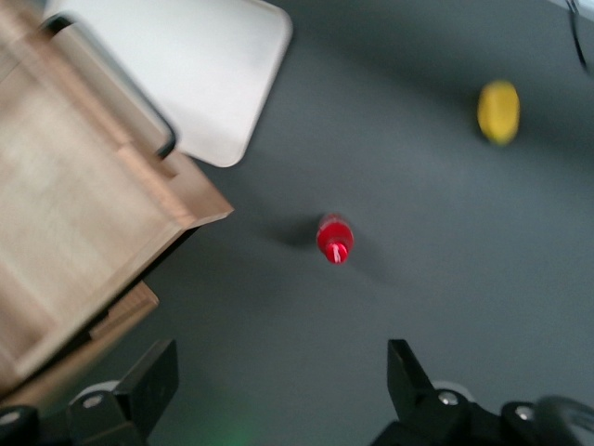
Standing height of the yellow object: 0.044 m
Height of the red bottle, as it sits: 0.187 m
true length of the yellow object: 0.094 m
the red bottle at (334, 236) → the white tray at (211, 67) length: 0.354 m
